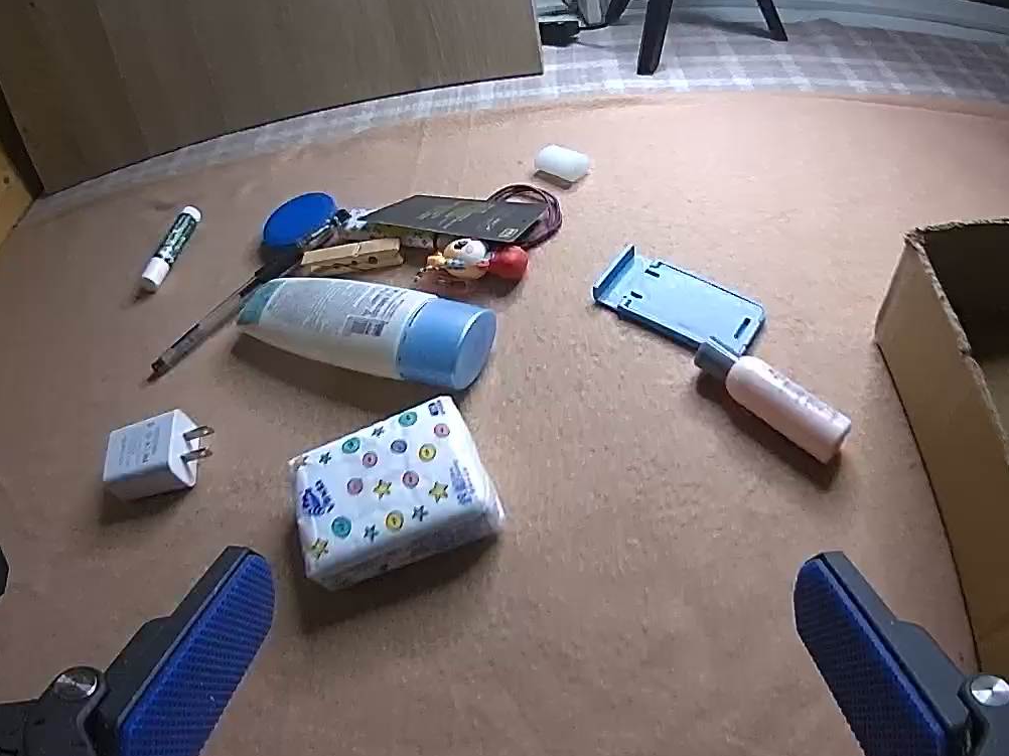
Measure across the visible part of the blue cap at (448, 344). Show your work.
Real size: about 3.8 cm
Endpoints: (404, 333), (488, 354)
Size in the image = sqrt((488 - 404)^2 + (354 - 333)^2) = 87 px
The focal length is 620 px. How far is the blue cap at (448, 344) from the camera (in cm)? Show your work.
Depth = focal length * real size / size in the image = 620 * 3.8 / 87 = 27.1 cm
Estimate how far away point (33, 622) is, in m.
0.231
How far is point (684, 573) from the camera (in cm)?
21.6
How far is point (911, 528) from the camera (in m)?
0.207
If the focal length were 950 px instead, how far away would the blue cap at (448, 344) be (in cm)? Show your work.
Depth = focal length * real size / size in the image = 950 * 3.8 / 87 = 41.5 cm
